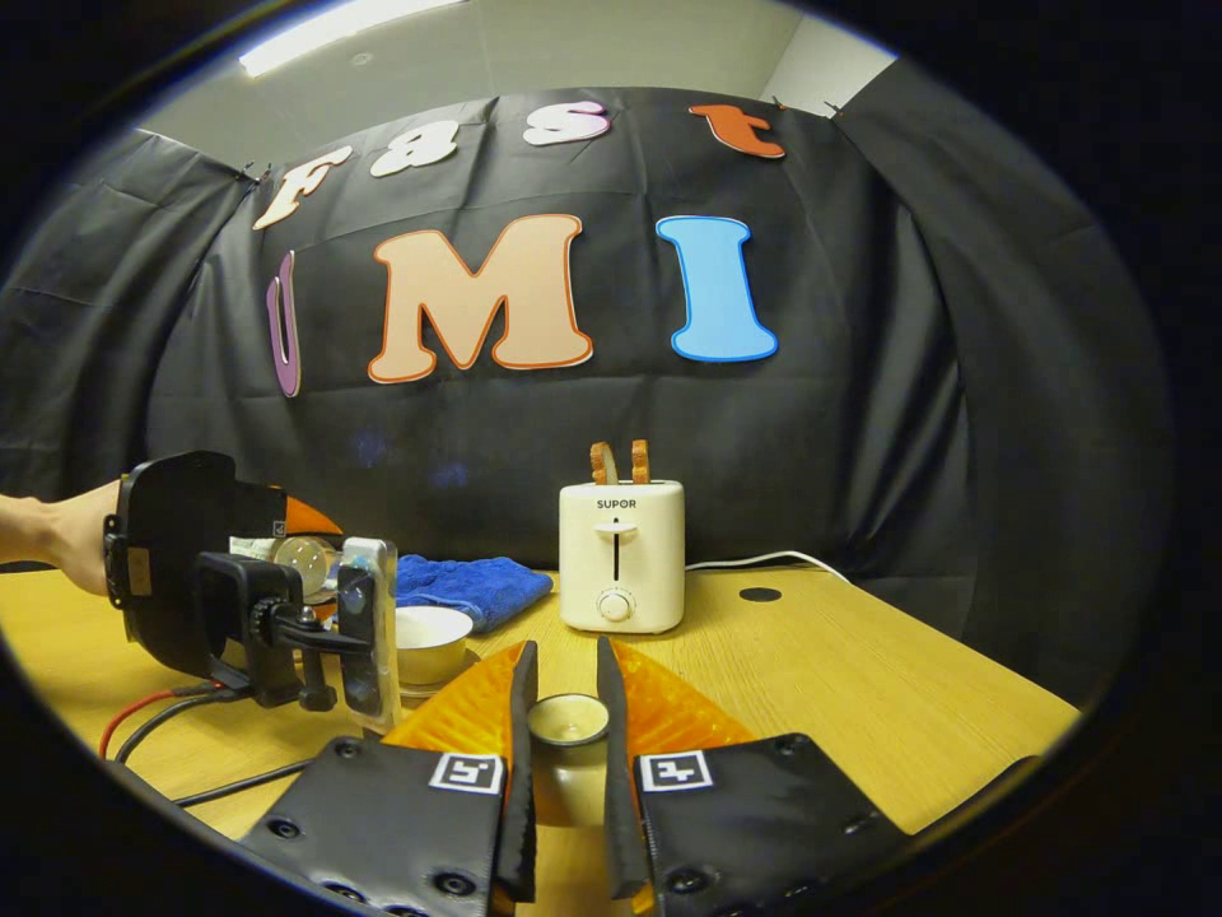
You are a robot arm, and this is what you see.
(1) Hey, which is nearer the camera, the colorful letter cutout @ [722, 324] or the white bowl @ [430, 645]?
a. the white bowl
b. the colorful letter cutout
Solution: a. the white bowl
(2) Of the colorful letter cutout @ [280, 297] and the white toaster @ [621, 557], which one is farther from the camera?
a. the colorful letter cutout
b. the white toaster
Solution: a. the colorful letter cutout
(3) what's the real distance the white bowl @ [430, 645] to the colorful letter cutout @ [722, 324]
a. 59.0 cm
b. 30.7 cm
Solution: a. 59.0 cm
